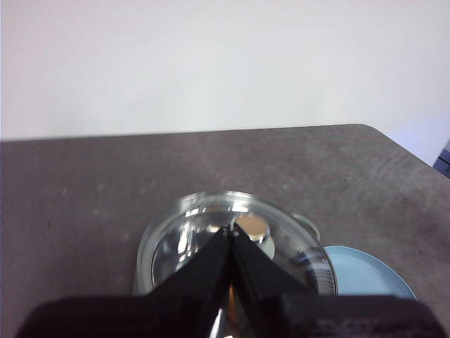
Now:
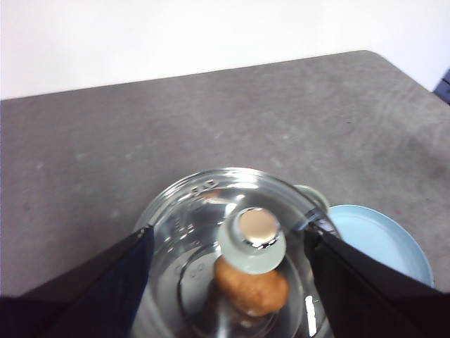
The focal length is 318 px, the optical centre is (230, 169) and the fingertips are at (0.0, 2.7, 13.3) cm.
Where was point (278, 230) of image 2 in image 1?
[269, 233]
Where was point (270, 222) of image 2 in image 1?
[263, 225]
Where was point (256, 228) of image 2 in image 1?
[251, 228]
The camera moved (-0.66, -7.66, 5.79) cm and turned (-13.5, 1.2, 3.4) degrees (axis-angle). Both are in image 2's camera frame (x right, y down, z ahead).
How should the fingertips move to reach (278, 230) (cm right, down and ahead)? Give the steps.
Match in image 1: (269, 233)
Lens distortion: small
With the camera's turn undone = (269, 233) rotated by (13.5, -1.2, -3.4) degrees = (263, 155)
Shift in y = 155 - 230 = -75 px
Pixels from centre = 155 - 169 = -14 px
Depth = (focal length * move down - pixels from centre * move ahead) / shift = (318 * (-7.66) - (-14) * 5.79) / (-75) = (-2435.88 - (-81.06)) / (-75) = -2354.82 / (-75) = 31.4 cm
Right of the camera = (x - centre x) * depth / focal length = (278 - 230) * 31.4 / 318 = 4.7 cm
Down from the camera = (y - centre y) * depth / focal length = (230 - 169) * 31.4 / 318 = 6.0 cm
Offset = (right, down, depth) - fingertips = (4.7, 6.0, 31.4) - (0.0, 2.7, 13.3) = (4.7, 3.3, 18.1) cm
Between the fingers? no
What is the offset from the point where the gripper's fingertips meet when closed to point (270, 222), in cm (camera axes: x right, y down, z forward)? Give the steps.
Match in image 1: (263, 225)
Lens distortion: small
With the camera's turn undone = (263, 225) rotated by (13.5, -1.2, -3.4) degrees = (257, 148)
Shift in y = 148 - 222 = -74 px
Pixels from centre = 148 - 169 = -21 px
Depth = (focal length * move down - pixels from centre * move ahead) / shift = (318 * (-7.66) - (-21) * 5.79) / (-74) = (-2435.88 - (-121.59)) / (-74) = -2314.29 / (-74) = 31.3 cm
Right of the camera = (x - centre x) * depth / focal length = (270 - 230) * 31.3 / 318 = 3.9 cm
Down from the camera = (y - centre y) * depth / focal length = (222 - 169) * 31.3 / 318 = 5.2 cm
Offset = (right, down, depth) - fingertips = (3.9, 5.2, 31.3) - (0.0, 2.7, 13.3) = (3.9, 2.5, 18.0) cm
Between the fingers? no
